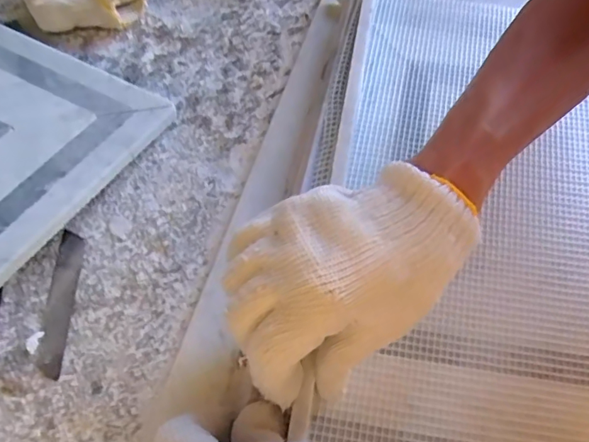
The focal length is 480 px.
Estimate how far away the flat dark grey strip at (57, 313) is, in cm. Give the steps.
Endpoints: (74, 233), (45, 377)
Physical span ≈ 9.7 cm
Apparent span = √((74 − 45)² + (377 − 233)²) = 147 px
Distance = focal length × physical span ÷ apparent span = 480 × 9.7 ÷ 147 = 31.7 cm
